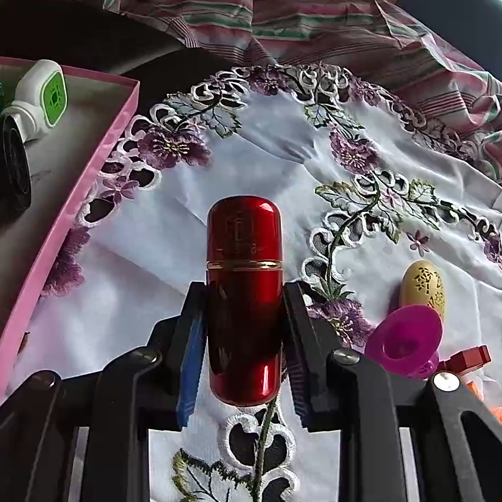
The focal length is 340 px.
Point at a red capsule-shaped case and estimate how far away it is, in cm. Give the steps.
Pixel: (246, 291)
Endpoints: (207, 301), (282, 301)
Apparent span = 282 − 207 = 75 px
True span ≈ 2.5 cm
Distance = focal length × true span / apparent span = 340 × 2.5 / 75 = 11.3 cm
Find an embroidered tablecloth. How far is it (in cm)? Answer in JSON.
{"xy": [152, 258], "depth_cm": 19.6}
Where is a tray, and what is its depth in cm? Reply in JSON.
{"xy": [54, 253], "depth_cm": 15.8}
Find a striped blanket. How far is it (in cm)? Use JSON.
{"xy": [251, 11], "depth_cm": 58.1}
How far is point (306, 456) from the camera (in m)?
0.14
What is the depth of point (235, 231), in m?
0.11
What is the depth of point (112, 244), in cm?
19.2
